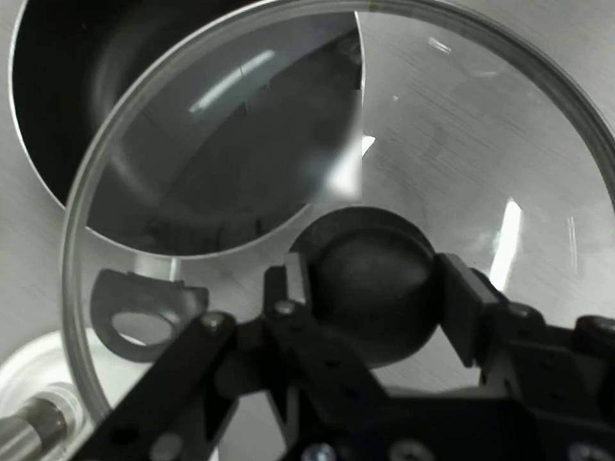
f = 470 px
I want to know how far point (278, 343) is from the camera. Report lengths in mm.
It's roughly 111mm from the lens.
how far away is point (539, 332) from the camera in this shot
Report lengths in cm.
Somewhere near 12.0cm.
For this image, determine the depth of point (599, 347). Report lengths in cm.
Looks like 11.7cm.
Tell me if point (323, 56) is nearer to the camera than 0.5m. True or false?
true
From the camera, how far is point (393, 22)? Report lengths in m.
Point (393, 22) sits about 0.216m away.
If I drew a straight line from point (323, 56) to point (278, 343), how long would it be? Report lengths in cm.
Somewhere around 14.7cm.
